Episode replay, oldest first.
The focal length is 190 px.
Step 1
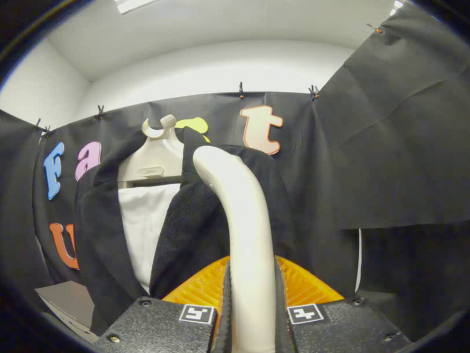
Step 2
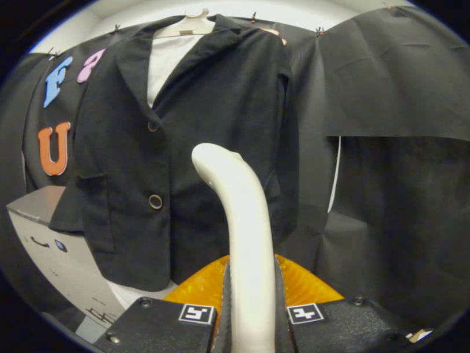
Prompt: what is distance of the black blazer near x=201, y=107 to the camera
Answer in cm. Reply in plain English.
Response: The black blazer near x=201, y=107 sits about 27.1 cm away.

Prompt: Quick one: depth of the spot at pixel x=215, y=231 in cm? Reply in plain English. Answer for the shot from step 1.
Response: The camera is 23.3 cm from the spot at pixel x=215, y=231.

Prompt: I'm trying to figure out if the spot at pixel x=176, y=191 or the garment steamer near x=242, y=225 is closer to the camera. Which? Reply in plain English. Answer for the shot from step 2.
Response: The garment steamer near x=242, y=225, it seems.

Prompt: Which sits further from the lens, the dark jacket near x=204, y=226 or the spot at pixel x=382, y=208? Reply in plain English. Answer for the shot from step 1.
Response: The farther one is the spot at pixel x=382, y=208.

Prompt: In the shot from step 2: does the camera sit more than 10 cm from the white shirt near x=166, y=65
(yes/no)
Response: Yes.

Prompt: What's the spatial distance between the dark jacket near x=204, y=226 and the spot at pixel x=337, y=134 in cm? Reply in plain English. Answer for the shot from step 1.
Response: That's roughly 72.8 cm.

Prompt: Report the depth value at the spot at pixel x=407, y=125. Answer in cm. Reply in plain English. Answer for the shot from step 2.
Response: Estimated at 33.4 cm.

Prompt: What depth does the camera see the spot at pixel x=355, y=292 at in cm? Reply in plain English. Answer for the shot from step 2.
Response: Depth: 57.0 cm.

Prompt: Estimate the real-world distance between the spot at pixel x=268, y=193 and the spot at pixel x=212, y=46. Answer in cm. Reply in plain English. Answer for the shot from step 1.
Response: approx 141.4 cm

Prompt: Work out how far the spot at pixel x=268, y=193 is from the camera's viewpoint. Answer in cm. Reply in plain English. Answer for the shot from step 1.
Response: About 26.1 cm.

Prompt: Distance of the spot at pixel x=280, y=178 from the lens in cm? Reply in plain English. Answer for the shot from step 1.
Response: Roughly 28.4 cm.

